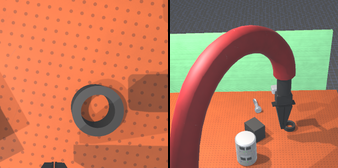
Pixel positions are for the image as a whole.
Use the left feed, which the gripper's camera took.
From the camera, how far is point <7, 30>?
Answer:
The depth is 14.9 cm.
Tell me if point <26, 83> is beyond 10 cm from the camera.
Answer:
Yes.
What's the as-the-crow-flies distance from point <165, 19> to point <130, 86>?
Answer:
About 7.5 cm, straight-line.
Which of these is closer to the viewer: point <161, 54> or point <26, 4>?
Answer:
Point <26, 4> is nearer the lens.
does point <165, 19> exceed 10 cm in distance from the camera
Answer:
Yes.
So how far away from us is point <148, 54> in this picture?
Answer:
About 17.3 cm.
